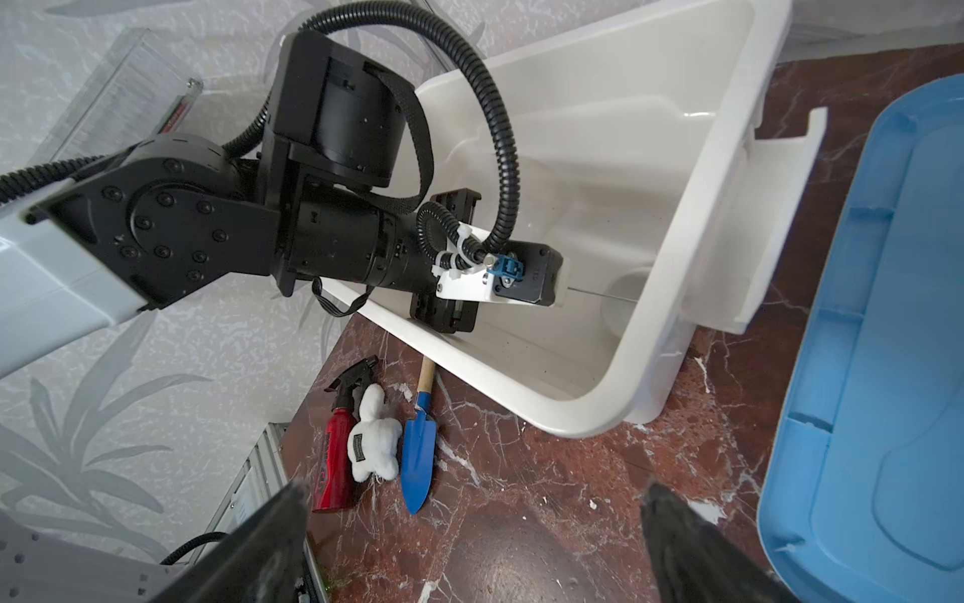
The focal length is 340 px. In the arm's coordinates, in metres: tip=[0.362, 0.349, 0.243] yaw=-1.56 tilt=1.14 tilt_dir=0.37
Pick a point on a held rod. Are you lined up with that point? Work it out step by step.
Held rod: at (600, 294)
Where the gripper would land if it went straight down: (652, 514)
Gap right in the picture ~ 0.002 m
Gap up in the picture ~ 0.174 m
Picture right, in the arm's axes = (cos(yaw), sin(yaw)) = (cos(-1.56), sin(-1.56)) = (0.011, -1.000)
Picture up, in the arm's axes = (-sin(yaw), cos(yaw)) = (1.000, 0.011)
Move = gap right * picture right + gap up * picture up = 0.002 * (0.011, -1.000) + 0.174 * (1.000, 0.011) = (0.174, 0.000) m
Target = tip + move = (0.362, 0.349) + (0.174, 0.000) = (0.536, 0.349) m
Distance to move = sqrt(0.174**2 + 0.000**2) = 0.174 m
Lined up (within 0.02 m)? 0.174 >= 0.02, so no
